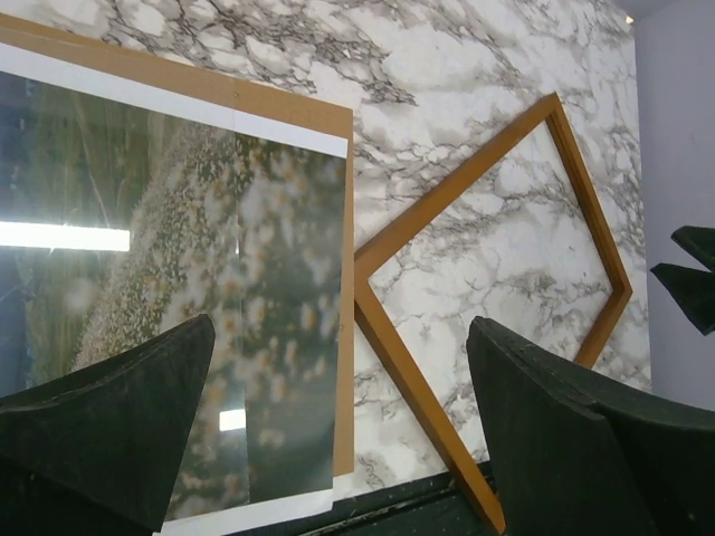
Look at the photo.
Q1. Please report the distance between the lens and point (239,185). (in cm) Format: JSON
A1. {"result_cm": 32.8}

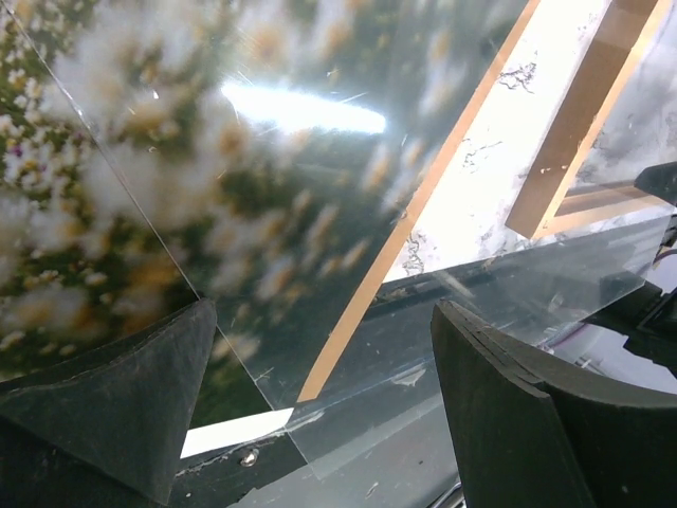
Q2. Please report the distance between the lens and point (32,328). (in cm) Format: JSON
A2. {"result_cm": 11.7}

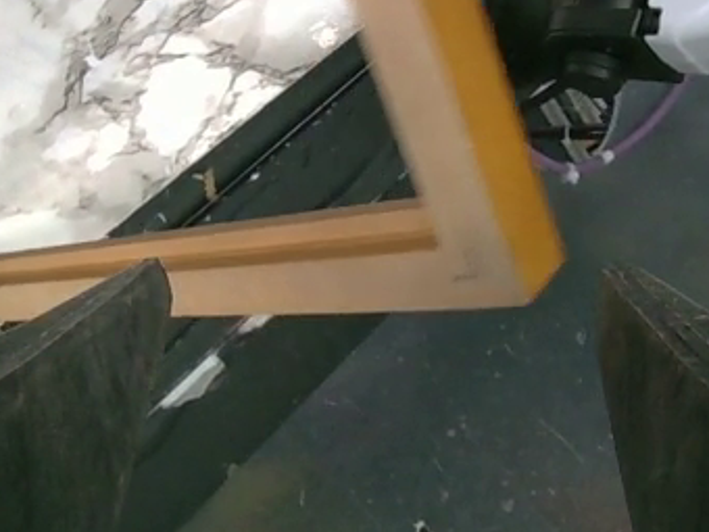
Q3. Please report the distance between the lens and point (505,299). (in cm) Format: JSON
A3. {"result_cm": 16.8}

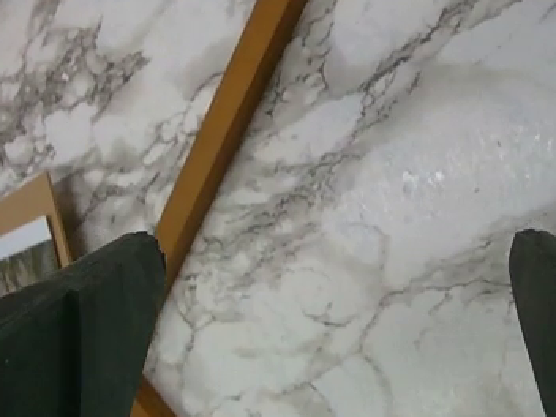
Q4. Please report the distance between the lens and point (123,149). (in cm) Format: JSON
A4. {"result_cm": 43.3}

